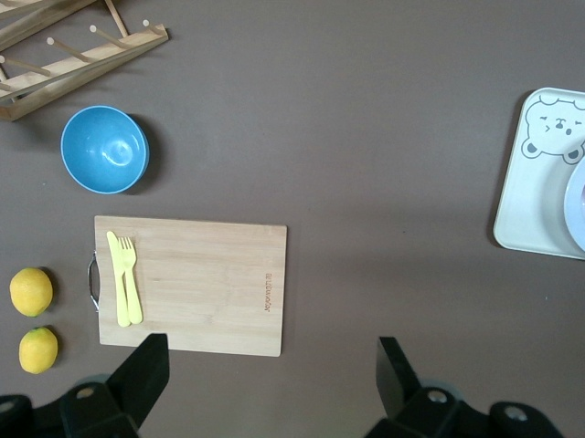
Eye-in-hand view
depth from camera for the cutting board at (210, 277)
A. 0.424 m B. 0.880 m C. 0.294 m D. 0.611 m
D
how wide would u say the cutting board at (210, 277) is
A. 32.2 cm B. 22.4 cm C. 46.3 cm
A
